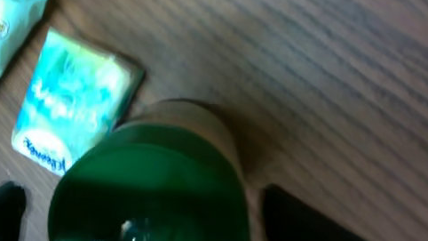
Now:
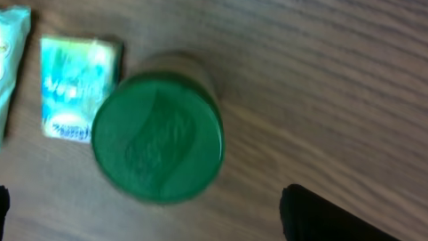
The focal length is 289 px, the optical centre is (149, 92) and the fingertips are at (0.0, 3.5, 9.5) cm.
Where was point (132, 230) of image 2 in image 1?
out of view
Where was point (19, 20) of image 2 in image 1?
[32, 1]
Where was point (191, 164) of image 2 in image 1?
out of view
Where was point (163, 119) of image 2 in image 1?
[166, 211]
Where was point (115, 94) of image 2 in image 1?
[108, 149]
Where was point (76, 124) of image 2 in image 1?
[54, 149]
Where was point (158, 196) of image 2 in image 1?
out of view
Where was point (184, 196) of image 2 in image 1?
out of view
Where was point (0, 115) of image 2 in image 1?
out of view
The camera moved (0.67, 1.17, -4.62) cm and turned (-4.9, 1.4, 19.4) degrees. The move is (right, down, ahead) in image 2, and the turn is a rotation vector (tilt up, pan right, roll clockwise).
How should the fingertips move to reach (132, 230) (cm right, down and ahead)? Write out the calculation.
In image 1: out of view, so can't triangulate
Depth ≈ 25.6 cm
Right of the camera ≈ -1.5 cm
Down from the camera ≈ 12.4 cm
From the fingertips = (right, down, depth) - fingertips = (-1.5, 12.4, 25.6) - (0.0, 3.5, 9.5) = (-1.5, 8.9, 16.1) cm
Between the fingers? no
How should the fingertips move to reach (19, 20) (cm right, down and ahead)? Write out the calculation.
In image 1: (32, 1)
Lens distortion: small
With the camera's turn undone = (32, 1) rotated by (4.9, -1.4, -19.4) degrees = (-8, 20)
Shift in x = -8 - 19 = -27 px
Pixels from centre = -8 - 149 = -157 px
Depth = (focal length · move right - pixels from centre · move ahead) / shift = (289 · 0.67 - (-157) · (-4.62)) / (-27) = (193.63 - 725.34) / (-27) = -531.71 / (-27) = 19.7 cm
Right of the camera = (x - centre x) · depth / focal length = (19 - 149) · 19.7 / 289 = -8.9 cm
Down from the camera = (y - centre y) · depth / focal length = (20 - 92) · 19.7 / 289 = -4.9 cm
From the fingertips = (right, down, depth) - fingertips = (-8.9, -4.9, 19.7) - (0.0, 3.5, 9.5) = (-8.9, -8.4, 10.2) cm
Between the fingers? no
